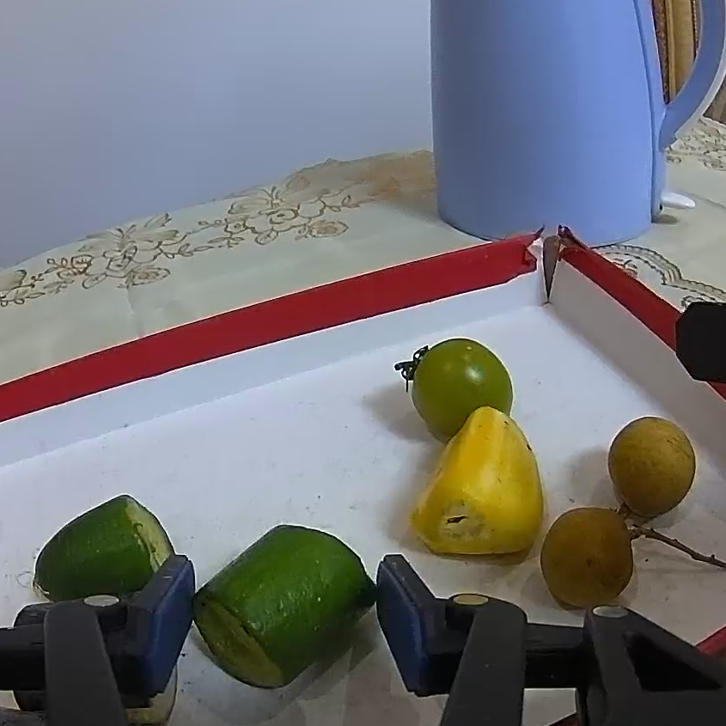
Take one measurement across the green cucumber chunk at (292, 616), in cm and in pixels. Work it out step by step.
Physical span ≈ 3.1 cm
Edge pixels: (242, 553), (324, 655)
Span in pixels = √((324 − 242)² + (655 − 553)²) = 131 px
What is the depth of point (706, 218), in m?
0.358
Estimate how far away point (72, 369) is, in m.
0.254
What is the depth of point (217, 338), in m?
0.261
